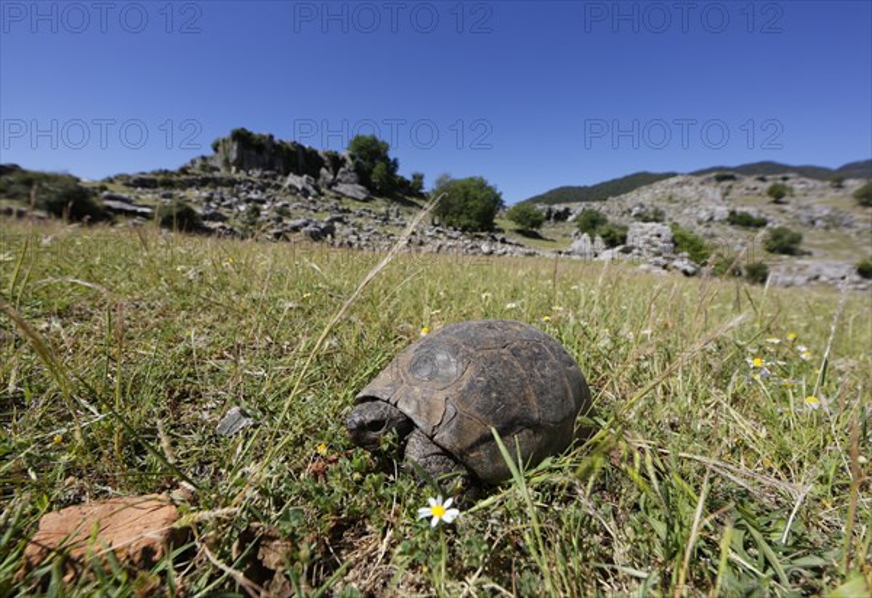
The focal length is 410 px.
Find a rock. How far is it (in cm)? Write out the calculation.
Position in the image: (105, 531)
Edges: (25, 547), (178, 520)
Size in the image = sqrt((178 - 25)^2 + (547 - 520)^2) = 155 px
True size: about 10.7 cm
Depth = focal length * true size / size in the image = 410 * 10.7 / 155 = 28.3 cm
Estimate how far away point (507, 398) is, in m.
0.307
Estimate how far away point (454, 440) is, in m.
0.304
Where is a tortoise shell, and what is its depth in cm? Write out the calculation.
Position in the image: (487, 392)
Edges: (374, 381), (589, 404)
Size in the image = sqrt((589 - 374)^2 + (404 - 381)^2) = 216 px
True size: about 16.4 cm
Depth = focal length * true size / size in the image = 410 * 16.4 / 216 = 31.1 cm
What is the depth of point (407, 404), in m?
0.308
